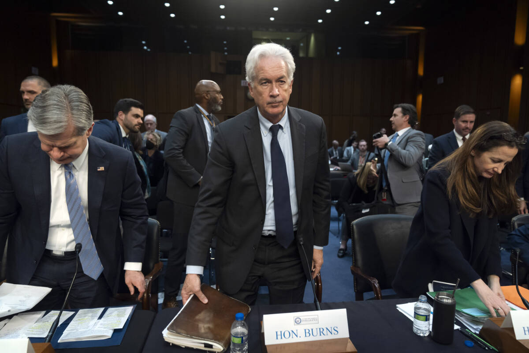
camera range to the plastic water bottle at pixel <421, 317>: 69 inches.
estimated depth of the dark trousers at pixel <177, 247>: 142 inches.
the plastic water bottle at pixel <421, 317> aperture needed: 3 inches.
